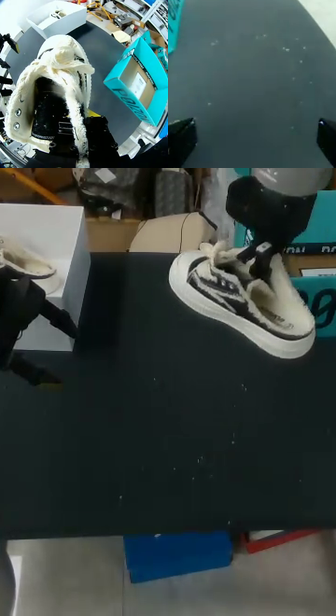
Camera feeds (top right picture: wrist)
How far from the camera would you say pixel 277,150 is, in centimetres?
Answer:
26 centimetres
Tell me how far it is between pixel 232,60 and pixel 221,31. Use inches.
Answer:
5 inches
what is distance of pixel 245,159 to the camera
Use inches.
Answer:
10 inches
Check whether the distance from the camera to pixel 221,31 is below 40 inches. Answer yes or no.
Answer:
Yes
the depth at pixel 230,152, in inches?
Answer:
11 inches
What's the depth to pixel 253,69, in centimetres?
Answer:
35 centimetres
